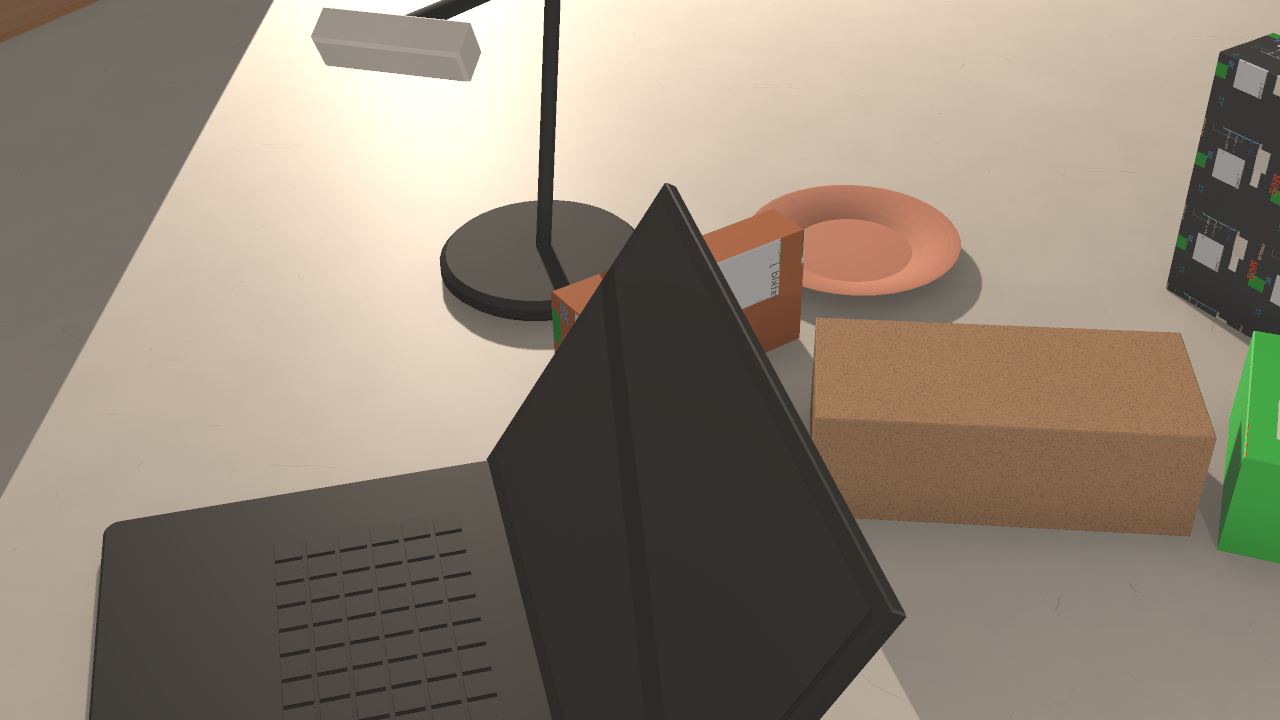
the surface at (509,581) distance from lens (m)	0.855
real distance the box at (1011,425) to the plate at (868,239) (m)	0.340
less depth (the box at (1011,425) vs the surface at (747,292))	box at (1011,425)
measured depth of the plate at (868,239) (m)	1.170
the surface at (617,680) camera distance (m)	0.730
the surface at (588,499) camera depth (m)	0.814
